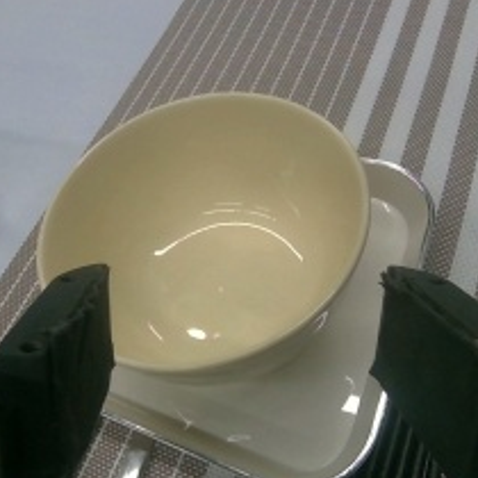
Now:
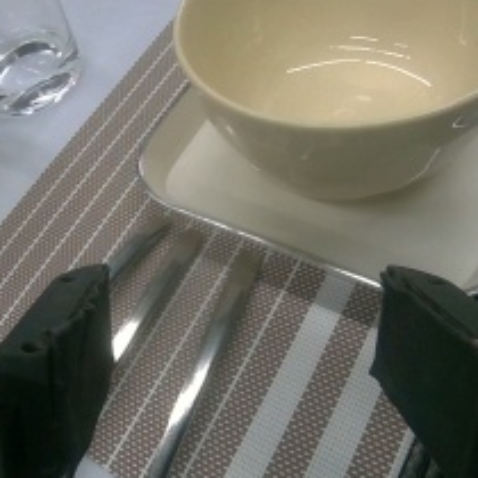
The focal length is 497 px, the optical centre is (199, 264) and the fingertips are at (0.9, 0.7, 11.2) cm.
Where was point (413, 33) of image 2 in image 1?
[273, 198]
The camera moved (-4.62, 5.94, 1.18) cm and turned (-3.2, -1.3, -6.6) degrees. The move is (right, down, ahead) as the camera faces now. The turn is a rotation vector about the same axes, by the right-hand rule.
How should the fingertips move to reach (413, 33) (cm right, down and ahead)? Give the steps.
Same point in image 1: (273, 198)
Lens distortion: small
Without the rotation = (273, 198) rotated by (3.2, 1.3, 6.6) degrees = (294, 179)
Shift in y = 179 - 33 = 146 px
Pixels from centre = 179 - 264 = -85 px
Depth = (focal length · move down - pixels from centre · move ahead) / shift = (497 · 5.94 - (-85) · 1.18) / 146 = (2952.18 - (-100.3)) / 146 = 3052.48 / 146 = 20.9 cm
Right of the camera = (x - centre x) · depth / focal length = (413 - 199) · 20.9 / 497 = 9.0 cm
Down from the camera = (y - centre y) · depth / focal length = (33 - 264) · 20.9 / 497 = -9.7 cm
From the fingertips = (right, down, depth) - fingertips = (9.0, -9.7, 20.9) - (0.9, 0.7, 11.2) = (8.1, -10.4, 9.7) cm
Between the fingers? no
